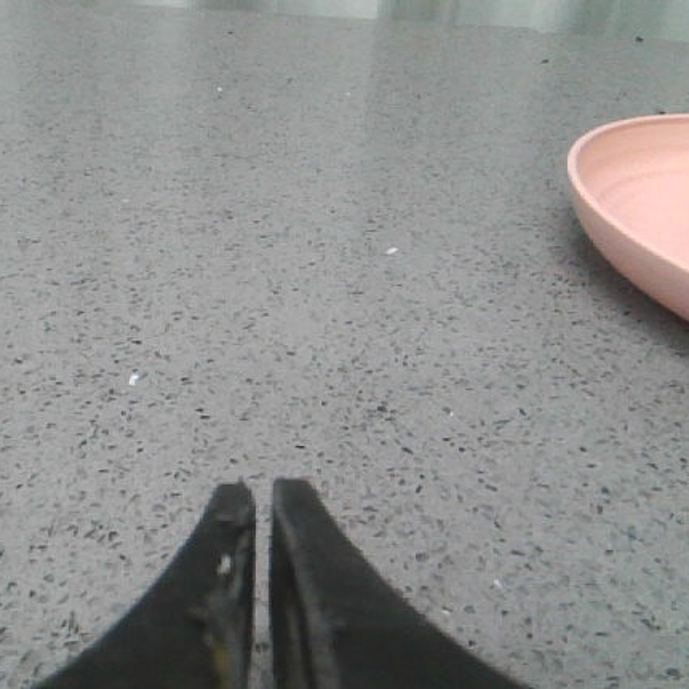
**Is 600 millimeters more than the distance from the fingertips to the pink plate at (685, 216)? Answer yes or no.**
Yes

